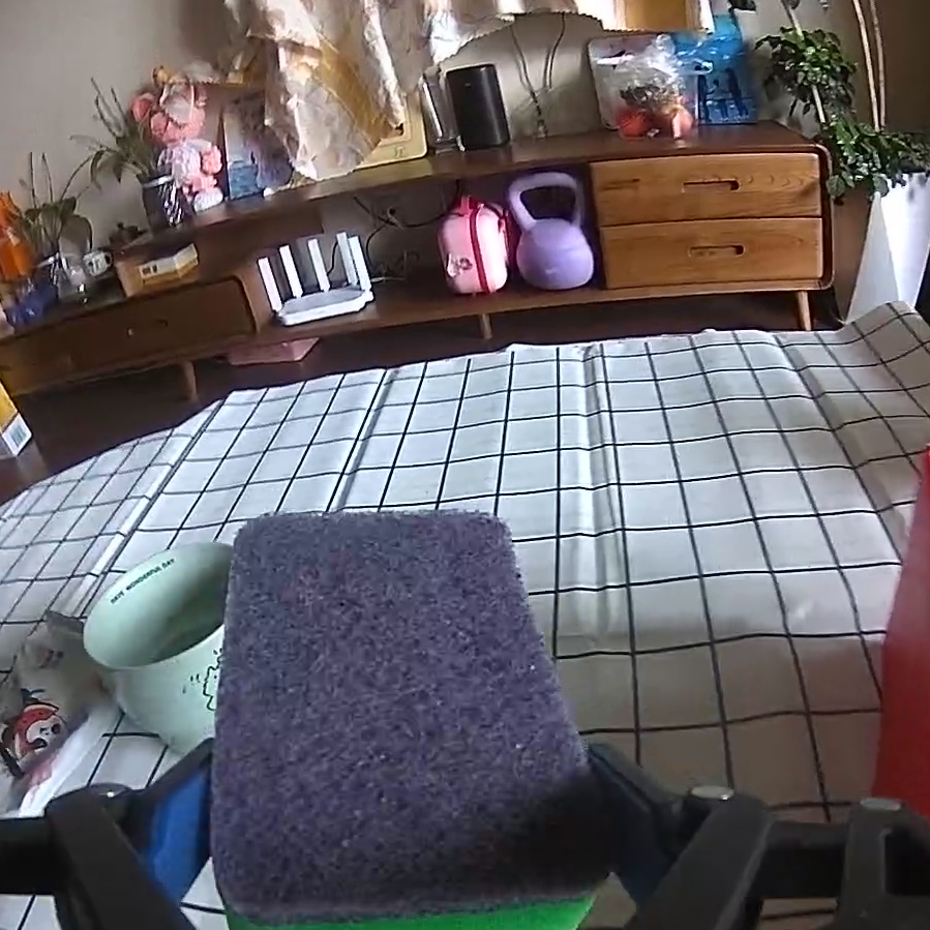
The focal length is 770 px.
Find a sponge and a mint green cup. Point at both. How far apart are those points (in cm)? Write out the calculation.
Sponge: at (403, 787), depth ≈ 11.3 cm
Mint green cup: at (156, 629), depth ≈ 37.8 cm
Gap across the image ≈ 13.0 cm
Depth gap = 37.8 − 11.3 = 26.5 cm
Straight-line distance = √(gap across the image² + depth gap²) = √(13.0² + 26.5²) = 29.5 cm
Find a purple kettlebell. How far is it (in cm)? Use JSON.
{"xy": [552, 256], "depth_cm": 153.2}
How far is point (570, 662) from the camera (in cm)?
35.2
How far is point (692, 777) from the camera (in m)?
0.29
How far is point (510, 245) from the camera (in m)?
1.60
